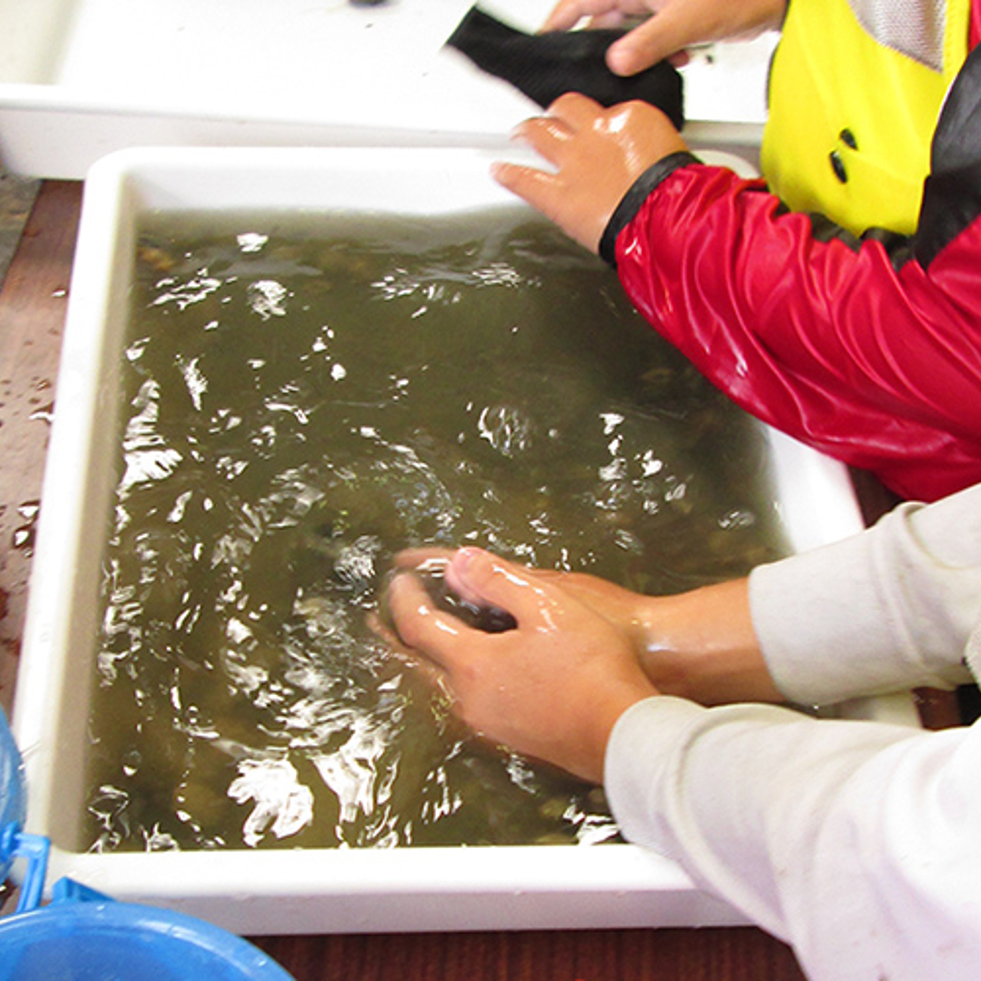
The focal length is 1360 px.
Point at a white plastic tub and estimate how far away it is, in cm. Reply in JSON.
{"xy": [77, 603], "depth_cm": 68.7}
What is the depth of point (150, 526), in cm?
77.0
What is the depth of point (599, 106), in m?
0.92
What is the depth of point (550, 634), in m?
0.72
